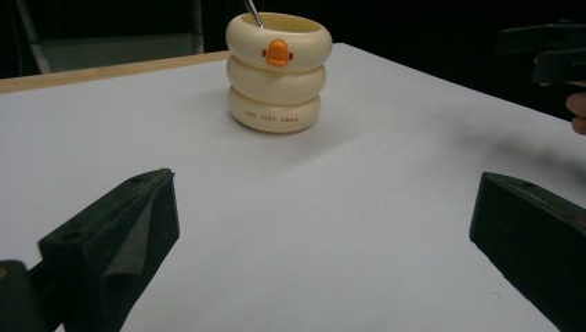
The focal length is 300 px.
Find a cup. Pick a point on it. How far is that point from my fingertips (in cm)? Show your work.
Where the fingertips would meet: pixel (318, 186), depth: about 11.4 cm
Cup: pixel (277, 74), depth: about 27.3 cm
Forward = object depth - fingertip depth = 27.3 - 11.4 = 15.9 cm
Right of the fingertips: about -2.4 cm
Down from the fingertips: about -9.1 cm
Straight-line distance = sqrt(forward^2 + right^2 + down^2) = sqrt(15.9^2 + (-2.4)^2 + (-9.1)^2) = 18.5 cm
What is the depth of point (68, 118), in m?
0.293
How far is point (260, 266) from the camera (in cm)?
18.6
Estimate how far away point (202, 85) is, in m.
0.396
